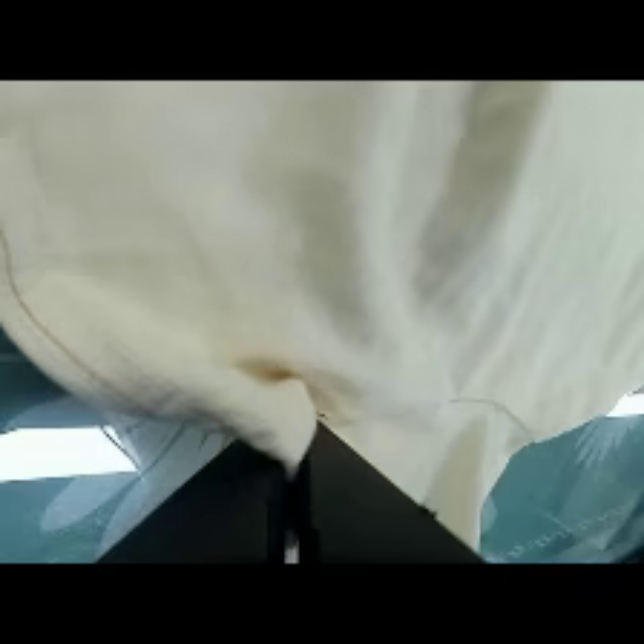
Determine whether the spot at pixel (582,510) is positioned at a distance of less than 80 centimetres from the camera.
yes
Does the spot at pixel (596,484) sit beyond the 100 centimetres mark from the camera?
no
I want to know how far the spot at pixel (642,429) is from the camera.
roughly 46.4 centimetres
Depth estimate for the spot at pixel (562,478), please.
roughly 39.8 centimetres
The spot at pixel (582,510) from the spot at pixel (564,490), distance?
roughly 5.4 centimetres
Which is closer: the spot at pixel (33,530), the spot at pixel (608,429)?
the spot at pixel (33,530)
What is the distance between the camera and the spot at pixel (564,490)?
roughly 40.9 centimetres
